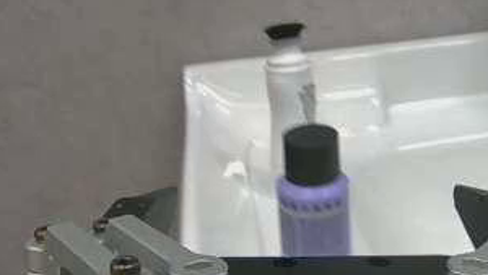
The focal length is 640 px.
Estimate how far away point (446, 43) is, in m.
0.714
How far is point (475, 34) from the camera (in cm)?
72.8
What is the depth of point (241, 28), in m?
0.698
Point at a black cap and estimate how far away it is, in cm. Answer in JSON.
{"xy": [311, 144], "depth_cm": 36.8}
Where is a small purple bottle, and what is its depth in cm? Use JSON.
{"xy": [311, 184], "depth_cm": 36.8}
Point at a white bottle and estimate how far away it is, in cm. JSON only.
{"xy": [290, 77], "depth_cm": 51.4}
